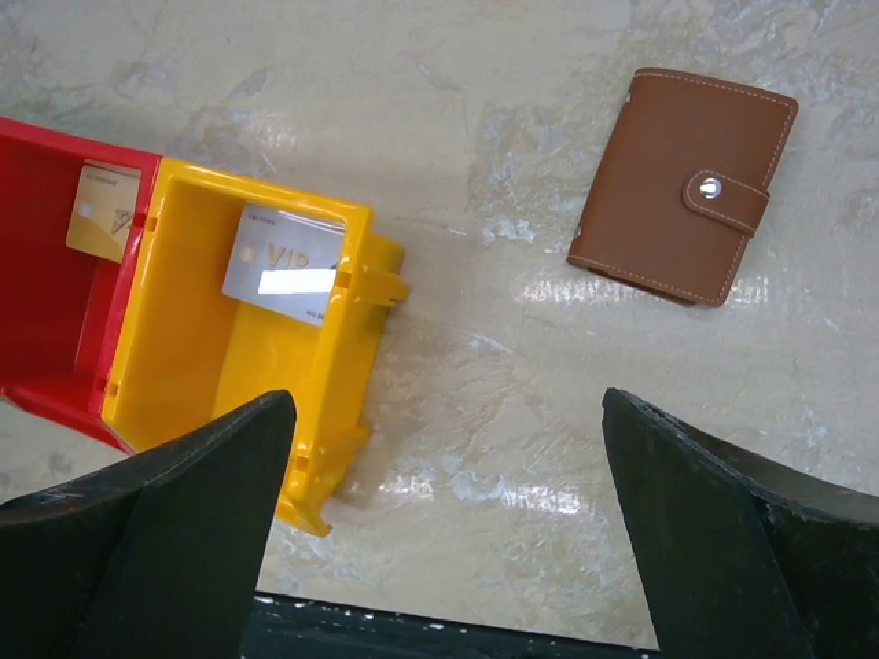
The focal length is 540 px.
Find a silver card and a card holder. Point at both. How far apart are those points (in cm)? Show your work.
Silver card: at (283, 264), depth ≈ 30.4 cm
Card holder: at (681, 186), depth ≈ 26.2 cm
Gap in the image plane ≈ 21.0 cm
Depth gap = 30.4 - 26.2 = 4.2 cm
Distance = sqrt(gap in the image plane^2 + depth gap^2) = sqrt(21.0^2 + 4.2^2) = 21.4 cm
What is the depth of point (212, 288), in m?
0.321
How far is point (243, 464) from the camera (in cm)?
11.5
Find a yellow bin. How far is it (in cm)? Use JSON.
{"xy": [342, 370], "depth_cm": 26.9}
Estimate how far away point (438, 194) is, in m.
0.314
